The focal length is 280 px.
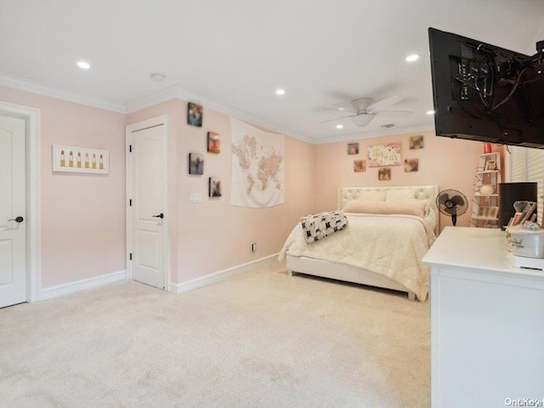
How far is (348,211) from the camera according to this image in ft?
15.6

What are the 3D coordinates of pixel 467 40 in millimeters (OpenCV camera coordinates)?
(1009, -848, 1506)

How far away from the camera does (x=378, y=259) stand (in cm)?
331

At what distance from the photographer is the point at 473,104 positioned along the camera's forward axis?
4.88ft

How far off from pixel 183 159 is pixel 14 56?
1.66 m

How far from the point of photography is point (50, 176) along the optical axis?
304 centimetres

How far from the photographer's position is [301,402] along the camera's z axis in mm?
1553

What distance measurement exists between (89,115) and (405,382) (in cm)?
404

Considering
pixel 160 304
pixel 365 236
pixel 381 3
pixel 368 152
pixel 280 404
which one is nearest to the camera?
pixel 280 404

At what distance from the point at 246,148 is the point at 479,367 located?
355 centimetres

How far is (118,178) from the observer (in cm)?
367

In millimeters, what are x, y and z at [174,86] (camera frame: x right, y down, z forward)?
(-1092, -1313, 3133)

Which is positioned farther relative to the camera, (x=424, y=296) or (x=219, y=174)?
(x=219, y=174)

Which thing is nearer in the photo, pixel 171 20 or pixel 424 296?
pixel 171 20

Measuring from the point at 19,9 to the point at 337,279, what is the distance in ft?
12.5

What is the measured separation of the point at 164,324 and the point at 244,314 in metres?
0.71

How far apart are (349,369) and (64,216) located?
3277mm

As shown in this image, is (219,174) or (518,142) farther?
(219,174)

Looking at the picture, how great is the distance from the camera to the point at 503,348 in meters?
1.21

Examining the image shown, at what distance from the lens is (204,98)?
3499 millimetres

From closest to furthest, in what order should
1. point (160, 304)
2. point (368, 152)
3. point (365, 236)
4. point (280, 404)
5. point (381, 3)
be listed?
point (280, 404) < point (381, 3) < point (160, 304) < point (365, 236) < point (368, 152)

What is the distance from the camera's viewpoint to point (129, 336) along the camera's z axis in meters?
2.24

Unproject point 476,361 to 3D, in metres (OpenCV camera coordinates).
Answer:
(0.88, 0.68, 1.26)
